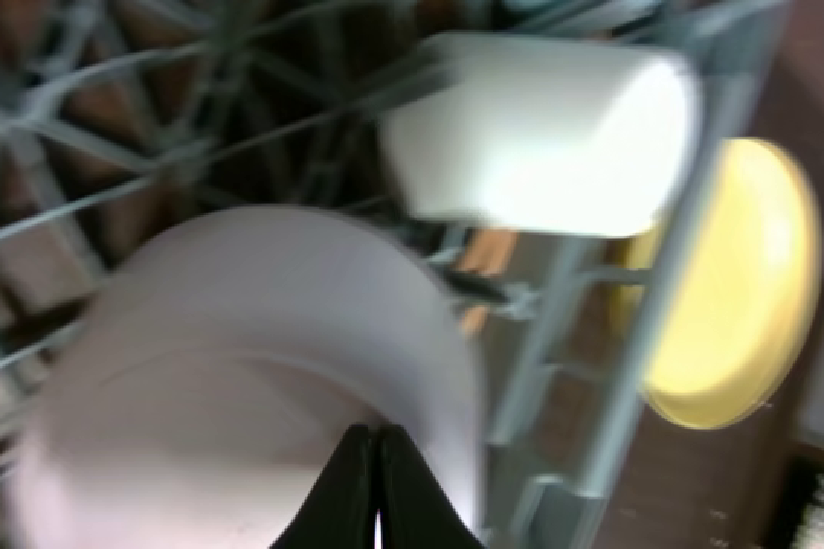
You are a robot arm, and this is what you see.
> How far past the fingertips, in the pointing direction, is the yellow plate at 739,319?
234 millimeters
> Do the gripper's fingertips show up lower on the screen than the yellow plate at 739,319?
Yes
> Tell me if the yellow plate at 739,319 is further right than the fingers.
Yes
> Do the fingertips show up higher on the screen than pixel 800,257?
No
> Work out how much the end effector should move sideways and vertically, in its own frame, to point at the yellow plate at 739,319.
Right: 266 millimeters, down: 113 millimeters
